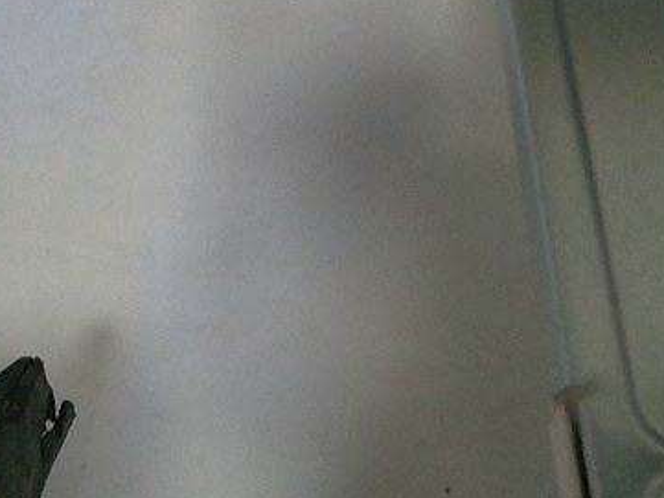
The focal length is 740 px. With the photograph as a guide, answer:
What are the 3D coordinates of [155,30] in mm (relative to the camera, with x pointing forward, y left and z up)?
(147, 36, 45)

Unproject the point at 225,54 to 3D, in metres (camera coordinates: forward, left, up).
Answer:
(0.143, 0.021, 0.038)

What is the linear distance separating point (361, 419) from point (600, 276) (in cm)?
4.8

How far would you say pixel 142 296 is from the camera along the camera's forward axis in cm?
12.2

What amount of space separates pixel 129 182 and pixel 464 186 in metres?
0.059

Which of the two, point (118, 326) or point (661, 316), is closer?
point (661, 316)

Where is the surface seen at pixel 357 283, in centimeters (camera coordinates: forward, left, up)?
(12.0, -0.4, -0.6)

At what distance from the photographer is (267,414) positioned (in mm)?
113

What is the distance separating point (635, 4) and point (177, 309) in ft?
0.261

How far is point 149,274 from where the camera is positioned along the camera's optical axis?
12.4 centimetres

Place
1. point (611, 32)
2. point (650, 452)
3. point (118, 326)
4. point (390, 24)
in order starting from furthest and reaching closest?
1. point (390, 24)
2. point (118, 326)
3. point (611, 32)
4. point (650, 452)

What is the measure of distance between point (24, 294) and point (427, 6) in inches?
3.65

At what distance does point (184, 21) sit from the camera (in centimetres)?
14.7

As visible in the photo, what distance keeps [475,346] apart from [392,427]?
1.8cm

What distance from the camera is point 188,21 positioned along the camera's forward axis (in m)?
0.147

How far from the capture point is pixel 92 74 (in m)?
0.143

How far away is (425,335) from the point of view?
0.115 metres

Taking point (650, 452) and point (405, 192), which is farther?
point (405, 192)

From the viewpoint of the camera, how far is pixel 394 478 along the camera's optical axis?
107 millimetres

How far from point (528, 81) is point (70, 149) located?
8.7 cm

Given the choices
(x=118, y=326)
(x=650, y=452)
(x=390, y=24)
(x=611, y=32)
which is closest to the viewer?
(x=650, y=452)

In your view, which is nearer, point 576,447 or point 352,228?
point 576,447

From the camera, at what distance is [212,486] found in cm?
10.9
